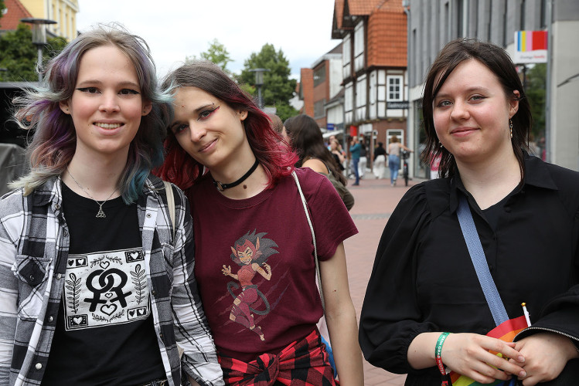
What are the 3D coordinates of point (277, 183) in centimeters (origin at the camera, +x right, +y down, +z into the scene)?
(-5, -4, 240)

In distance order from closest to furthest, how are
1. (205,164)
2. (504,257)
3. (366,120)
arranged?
(504,257)
(205,164)
(366,120)

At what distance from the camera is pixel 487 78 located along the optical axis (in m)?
2.03

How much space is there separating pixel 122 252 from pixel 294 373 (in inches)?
30.4

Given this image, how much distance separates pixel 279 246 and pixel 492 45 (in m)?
1.06

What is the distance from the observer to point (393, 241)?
2.13 metres

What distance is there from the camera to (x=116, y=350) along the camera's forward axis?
1.95 meters

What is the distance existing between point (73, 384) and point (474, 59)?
1721mm

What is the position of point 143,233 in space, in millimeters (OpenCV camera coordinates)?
(-511, 142, 2074)

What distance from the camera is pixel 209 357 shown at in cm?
217

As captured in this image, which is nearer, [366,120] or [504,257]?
[504,257]

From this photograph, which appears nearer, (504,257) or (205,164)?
(504,257)

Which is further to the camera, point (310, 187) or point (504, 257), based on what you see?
point (310, 187)

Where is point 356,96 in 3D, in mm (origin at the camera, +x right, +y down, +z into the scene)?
(5204, -7506, 45844)

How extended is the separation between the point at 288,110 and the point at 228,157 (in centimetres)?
6715

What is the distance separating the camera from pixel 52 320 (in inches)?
73.7

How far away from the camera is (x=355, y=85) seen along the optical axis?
46.2 m

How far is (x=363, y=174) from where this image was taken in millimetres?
28922

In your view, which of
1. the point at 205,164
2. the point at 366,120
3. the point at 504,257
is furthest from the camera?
the point at 366,120

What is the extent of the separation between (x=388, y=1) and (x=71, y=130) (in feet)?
133

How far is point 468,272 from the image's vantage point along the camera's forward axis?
1.94m

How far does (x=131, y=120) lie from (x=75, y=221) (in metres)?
0.39

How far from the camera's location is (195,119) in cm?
230
